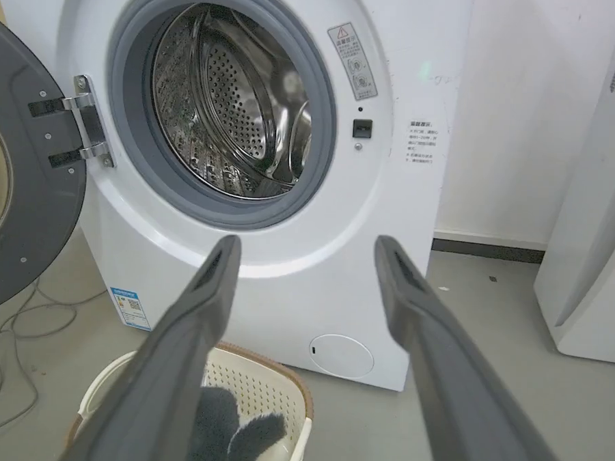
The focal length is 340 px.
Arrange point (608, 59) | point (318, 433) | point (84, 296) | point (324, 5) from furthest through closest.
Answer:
point (84, 296) → point (608, 59) → point (318, 433) → point (324, 5)

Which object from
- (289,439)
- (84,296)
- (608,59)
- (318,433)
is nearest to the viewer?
(289,439)

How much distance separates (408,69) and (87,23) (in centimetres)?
42.4

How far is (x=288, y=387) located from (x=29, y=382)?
1.880ft

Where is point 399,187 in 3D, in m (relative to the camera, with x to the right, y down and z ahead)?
(0.109, -0.051, 0.403)

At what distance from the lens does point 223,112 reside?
82.9 centimetres

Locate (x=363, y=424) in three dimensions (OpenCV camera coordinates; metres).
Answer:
(0.095, 0.332, 0.578)

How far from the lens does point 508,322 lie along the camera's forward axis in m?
0.764

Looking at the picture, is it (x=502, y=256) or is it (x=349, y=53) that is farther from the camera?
(x=502, y=256)

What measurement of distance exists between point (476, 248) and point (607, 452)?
532mm

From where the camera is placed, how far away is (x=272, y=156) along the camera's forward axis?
2.837 feet

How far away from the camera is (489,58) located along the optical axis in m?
0.729

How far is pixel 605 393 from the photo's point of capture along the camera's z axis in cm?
60.1

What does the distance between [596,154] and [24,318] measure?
1.296 metres

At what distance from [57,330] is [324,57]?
858 mm

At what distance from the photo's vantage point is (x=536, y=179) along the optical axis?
0.824 metres

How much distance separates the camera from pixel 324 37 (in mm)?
363

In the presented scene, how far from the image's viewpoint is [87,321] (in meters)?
0.810

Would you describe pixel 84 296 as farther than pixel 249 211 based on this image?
Yes

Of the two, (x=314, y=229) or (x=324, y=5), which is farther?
(x=314, y=229)

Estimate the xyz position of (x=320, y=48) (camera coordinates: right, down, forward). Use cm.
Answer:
(1.5, -20.2, 37.0)

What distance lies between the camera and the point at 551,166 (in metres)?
0.800

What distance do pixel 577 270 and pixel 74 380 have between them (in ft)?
3.284
